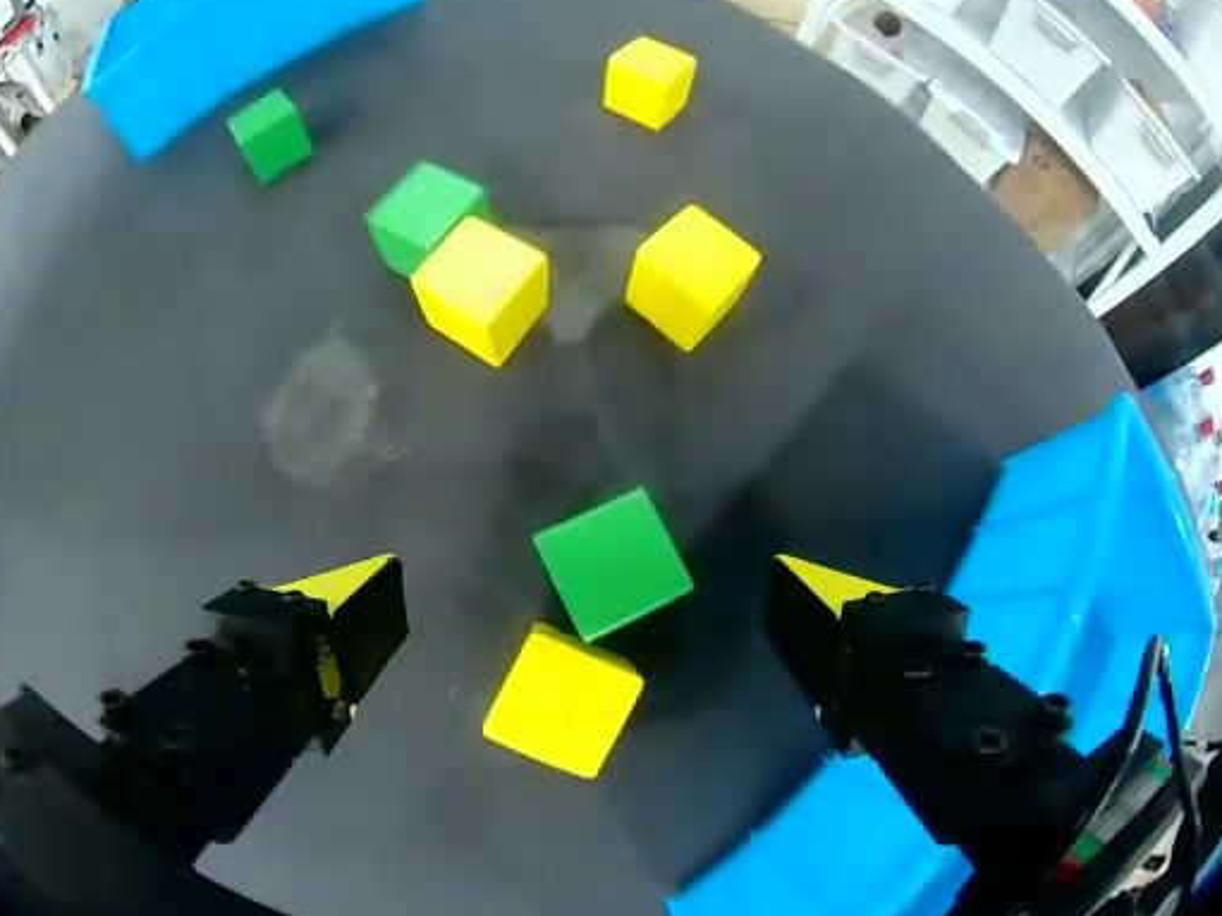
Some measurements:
The physical width of the green cube at 615,565 comes out to 2.9 cm.
The yellow cube at 560,699 and the green cube at 615,565 sit about 3.5 cm from each other.
